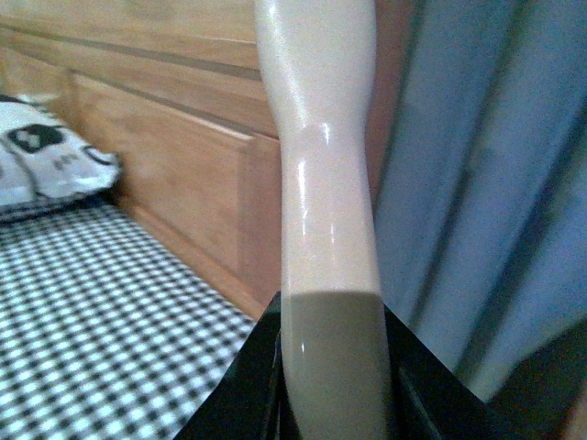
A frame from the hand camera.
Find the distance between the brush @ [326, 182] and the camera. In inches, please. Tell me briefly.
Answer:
The distance from the camera to the brush @ [326, 182] is 3.5 in.
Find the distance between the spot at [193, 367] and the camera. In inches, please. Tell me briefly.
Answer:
The distance from the camera to the spot at [193, 367] is 16.4 in.
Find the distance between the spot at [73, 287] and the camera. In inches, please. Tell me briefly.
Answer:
The distance from the camera to the spot at [73, 287] is 20.5 in.
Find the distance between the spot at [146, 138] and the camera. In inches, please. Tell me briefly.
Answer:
The distance from the camera to the spot at [146, 138] is 23.5 in.
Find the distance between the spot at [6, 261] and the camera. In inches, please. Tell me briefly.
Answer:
The distance from the camera to the spot at [6, 261] is 22.0 in.
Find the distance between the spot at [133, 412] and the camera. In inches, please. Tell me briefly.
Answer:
The distance from the camera to the spot at [133, 412] is 14.3 in.
